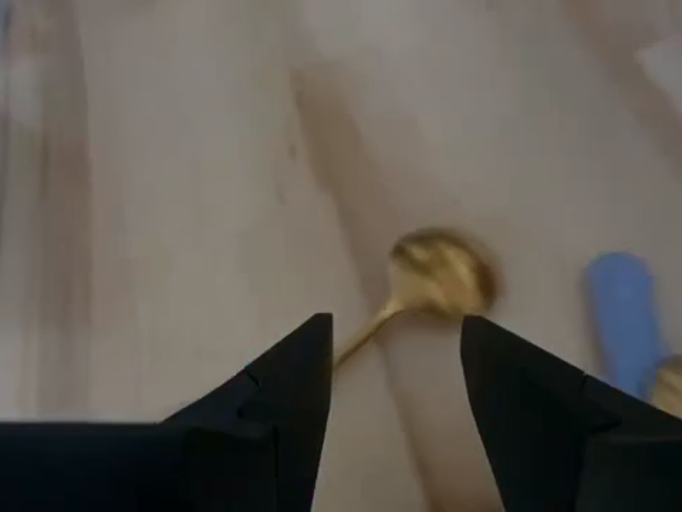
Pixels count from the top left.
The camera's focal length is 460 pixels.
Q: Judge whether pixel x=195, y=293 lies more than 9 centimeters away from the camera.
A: yes
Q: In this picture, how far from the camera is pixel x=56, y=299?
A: 20.8 centimeters
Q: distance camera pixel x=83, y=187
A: 23.1 centimeters
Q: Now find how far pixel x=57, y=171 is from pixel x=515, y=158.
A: 22.1 centimeters
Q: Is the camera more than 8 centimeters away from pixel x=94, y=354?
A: yes
